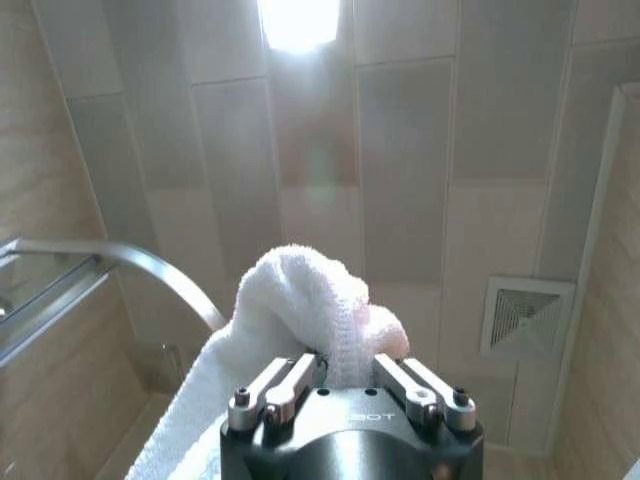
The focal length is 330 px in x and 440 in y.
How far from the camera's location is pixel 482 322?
1188 millimetres

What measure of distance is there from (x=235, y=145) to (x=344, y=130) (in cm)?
42.7

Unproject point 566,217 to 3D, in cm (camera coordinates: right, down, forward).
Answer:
(75.7, -6.8, 99.9)

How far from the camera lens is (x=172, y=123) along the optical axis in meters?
1.268

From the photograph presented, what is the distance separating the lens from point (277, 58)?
107.7 cm

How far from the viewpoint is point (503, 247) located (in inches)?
42.47

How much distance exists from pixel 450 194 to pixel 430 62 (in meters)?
0.319

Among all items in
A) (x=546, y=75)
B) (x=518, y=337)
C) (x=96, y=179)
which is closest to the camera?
(x=546, y=75)

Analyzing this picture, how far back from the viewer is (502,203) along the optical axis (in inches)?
40.72

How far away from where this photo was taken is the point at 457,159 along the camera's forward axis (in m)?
1.028

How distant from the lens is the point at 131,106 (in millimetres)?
1287

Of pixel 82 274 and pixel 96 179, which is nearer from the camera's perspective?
pixel 82 274

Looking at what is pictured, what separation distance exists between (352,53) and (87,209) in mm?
1293

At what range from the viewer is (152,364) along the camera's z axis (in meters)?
1.337

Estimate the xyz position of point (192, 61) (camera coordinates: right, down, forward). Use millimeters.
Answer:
(-472, -502, 1166)

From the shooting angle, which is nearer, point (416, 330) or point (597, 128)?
point (597, 128)

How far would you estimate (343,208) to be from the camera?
3.903 feet

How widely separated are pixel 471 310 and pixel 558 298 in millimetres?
273

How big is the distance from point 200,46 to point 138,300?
1.004m

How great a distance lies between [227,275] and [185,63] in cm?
65.8

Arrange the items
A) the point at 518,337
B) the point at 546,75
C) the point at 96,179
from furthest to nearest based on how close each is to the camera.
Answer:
the point at 96,179
the point at 518,337
the point at 546,75

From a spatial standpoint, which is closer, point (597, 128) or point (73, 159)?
point (597, 128)

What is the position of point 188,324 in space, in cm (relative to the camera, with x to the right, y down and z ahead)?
(-64.9, 28.2, 156.3)
